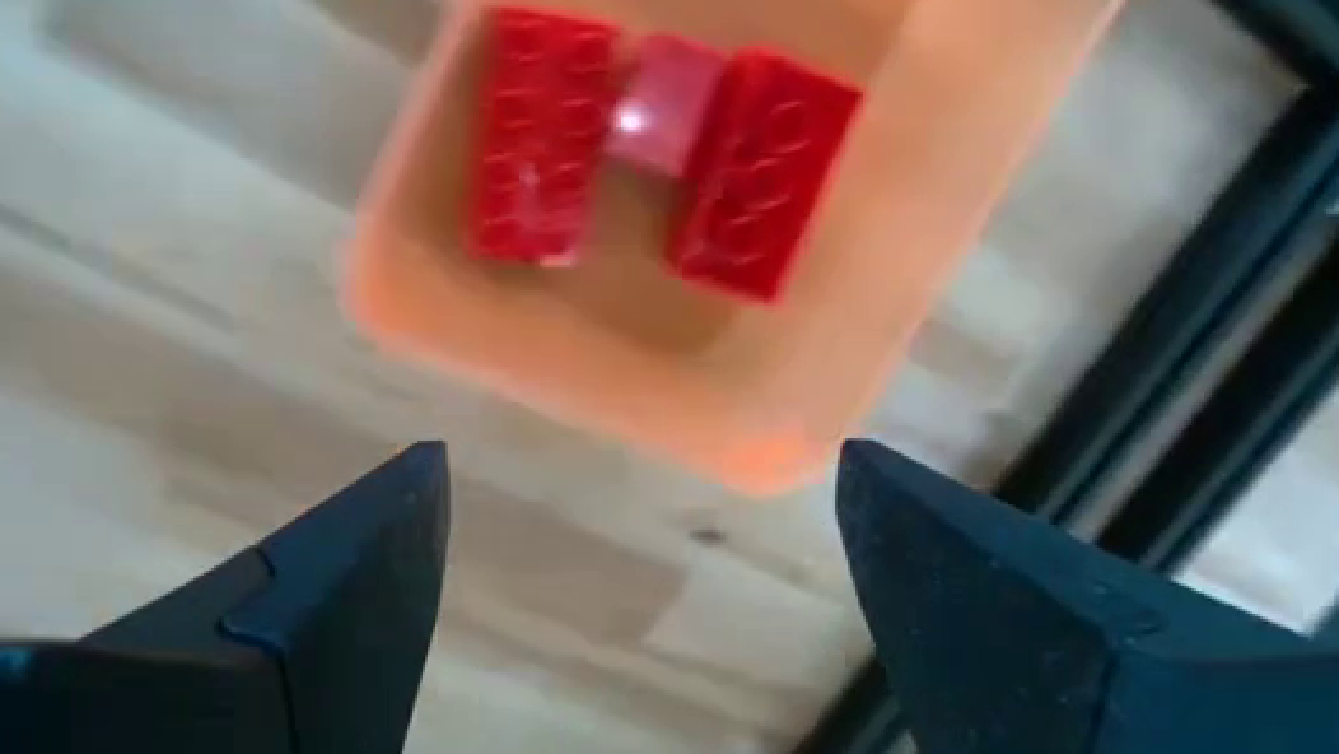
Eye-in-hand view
how long the red block seen at (782,110) in real life
A rough figure will do. Reply in plain English.
Answer:
Looks like 6 centimeters.
Set the gripper width for the red block seen at (782,110): how wide is it? A rough figure will do. Reply in plain English.
Answer:
I'd estimate 3 centimeters.
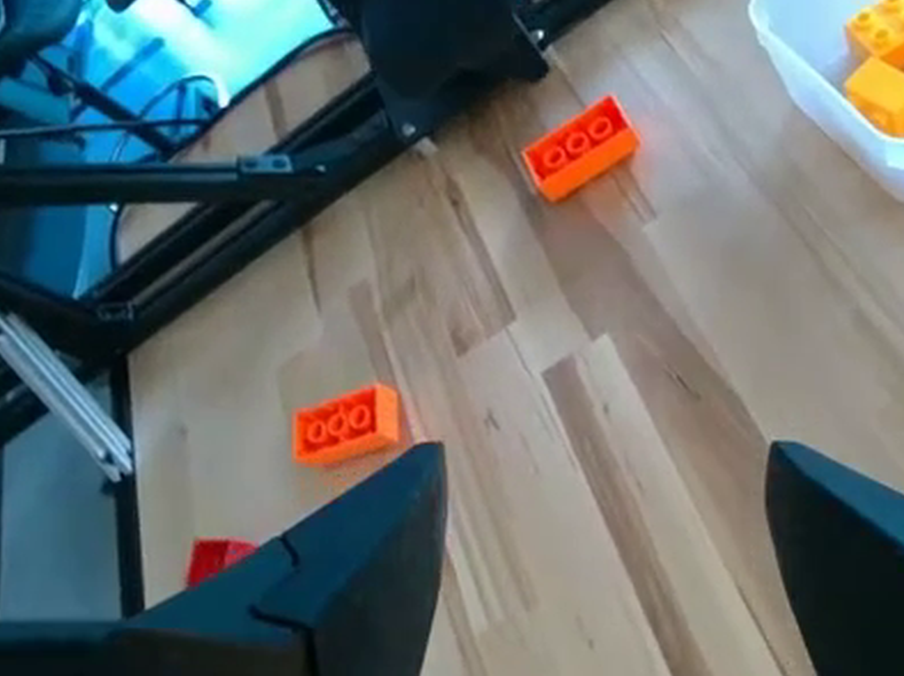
how long the orange block seen at (593,140) in real life
A rough figure will do. Reply in plain English.
Answer:
Looks like 7 centimeters.
